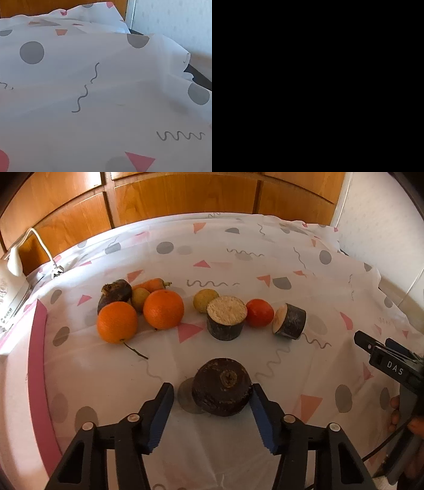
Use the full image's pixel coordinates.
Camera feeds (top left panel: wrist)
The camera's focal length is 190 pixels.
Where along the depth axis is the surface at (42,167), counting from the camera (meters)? 0.120 meters
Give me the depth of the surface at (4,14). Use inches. 15.0 inches
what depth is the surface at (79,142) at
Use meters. 0.149 meters
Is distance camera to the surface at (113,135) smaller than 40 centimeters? Yes
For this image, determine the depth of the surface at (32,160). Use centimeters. 12.3 centimeters
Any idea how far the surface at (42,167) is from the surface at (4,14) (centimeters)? 40.3 centimeters
